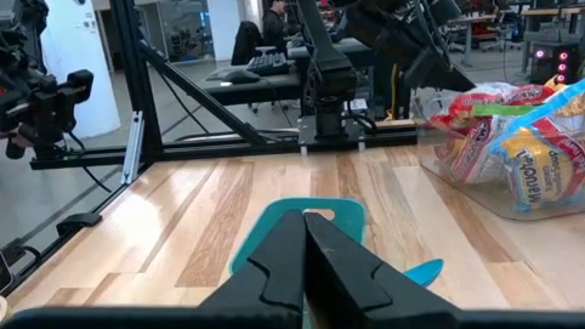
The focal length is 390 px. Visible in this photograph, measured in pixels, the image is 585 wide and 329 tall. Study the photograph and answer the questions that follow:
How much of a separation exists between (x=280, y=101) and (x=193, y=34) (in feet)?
13.075

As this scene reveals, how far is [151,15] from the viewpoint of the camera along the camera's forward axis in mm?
4627

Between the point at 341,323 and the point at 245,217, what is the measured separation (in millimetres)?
472

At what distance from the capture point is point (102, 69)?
3522mm

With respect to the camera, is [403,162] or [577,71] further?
[577,71]

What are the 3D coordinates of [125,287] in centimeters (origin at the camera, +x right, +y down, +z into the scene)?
(-17.7, 13.0, 40.7)

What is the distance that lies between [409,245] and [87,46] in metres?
3.747

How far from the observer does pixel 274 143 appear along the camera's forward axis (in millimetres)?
773

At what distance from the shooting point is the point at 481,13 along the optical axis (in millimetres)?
5039

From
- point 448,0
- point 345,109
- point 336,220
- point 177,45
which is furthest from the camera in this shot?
point 177,45

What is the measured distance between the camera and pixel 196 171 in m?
0.721

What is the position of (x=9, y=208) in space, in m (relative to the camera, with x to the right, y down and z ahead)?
(-2.032, 0.314, 2.693)

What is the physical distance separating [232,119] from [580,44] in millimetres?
5459

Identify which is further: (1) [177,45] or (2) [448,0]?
(1) [177,45]

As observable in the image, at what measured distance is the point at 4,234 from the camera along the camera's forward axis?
2315 millimetres

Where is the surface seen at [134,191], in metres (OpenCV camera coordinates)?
(-0.269, 0.045, 0.655)

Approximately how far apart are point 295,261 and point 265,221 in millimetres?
332

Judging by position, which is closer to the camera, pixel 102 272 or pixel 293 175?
pixel 102 272

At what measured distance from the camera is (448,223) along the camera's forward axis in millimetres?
477

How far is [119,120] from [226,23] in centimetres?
186.4

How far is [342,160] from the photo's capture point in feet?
2.323

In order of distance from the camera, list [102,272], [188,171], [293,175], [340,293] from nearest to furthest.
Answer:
[340,293], [102,272], [293,175], [188,171]

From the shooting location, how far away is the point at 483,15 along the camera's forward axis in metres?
5.027
